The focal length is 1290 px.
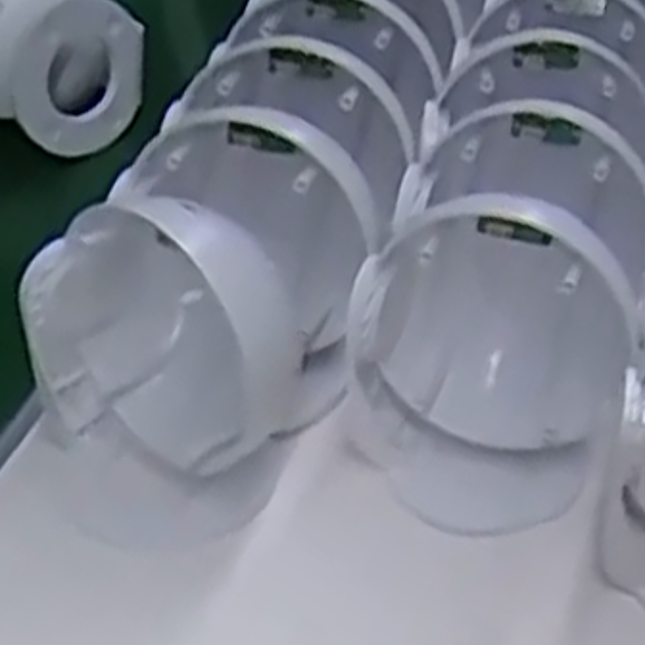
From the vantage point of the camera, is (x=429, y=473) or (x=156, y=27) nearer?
(x=429, y=473)

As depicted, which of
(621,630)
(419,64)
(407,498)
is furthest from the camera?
(419,64)

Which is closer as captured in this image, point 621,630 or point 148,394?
point 621,630

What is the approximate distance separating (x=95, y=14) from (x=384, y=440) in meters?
0.30

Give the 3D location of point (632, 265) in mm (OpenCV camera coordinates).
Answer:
(131, -24, 536)

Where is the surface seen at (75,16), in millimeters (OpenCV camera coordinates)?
(-127, -160, 702)

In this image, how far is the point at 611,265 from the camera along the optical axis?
47.2 cm

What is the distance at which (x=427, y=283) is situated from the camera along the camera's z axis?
0.54 m

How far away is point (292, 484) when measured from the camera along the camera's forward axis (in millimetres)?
543

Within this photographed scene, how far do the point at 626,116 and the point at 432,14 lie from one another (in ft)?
0.39

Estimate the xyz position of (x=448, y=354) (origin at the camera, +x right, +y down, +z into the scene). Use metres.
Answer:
(0.054, 0.014, 0.554)

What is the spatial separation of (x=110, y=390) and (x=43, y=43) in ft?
0.76

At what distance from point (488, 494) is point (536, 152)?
145mm

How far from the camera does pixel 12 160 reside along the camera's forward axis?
747mm

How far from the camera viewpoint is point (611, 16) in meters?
0.61

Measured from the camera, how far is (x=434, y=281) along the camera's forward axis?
21.21 inches

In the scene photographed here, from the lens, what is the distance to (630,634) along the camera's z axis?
0.48 metres

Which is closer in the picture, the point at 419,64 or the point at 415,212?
the point at 415,212

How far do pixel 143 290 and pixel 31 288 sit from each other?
42mm

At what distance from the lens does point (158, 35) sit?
151.0 centimetres

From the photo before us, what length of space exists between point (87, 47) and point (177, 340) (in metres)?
0.25

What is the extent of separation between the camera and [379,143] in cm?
58.2

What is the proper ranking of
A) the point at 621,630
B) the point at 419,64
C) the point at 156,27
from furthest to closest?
the point at 156,27 > the point at 419,64 > the point at 621,630
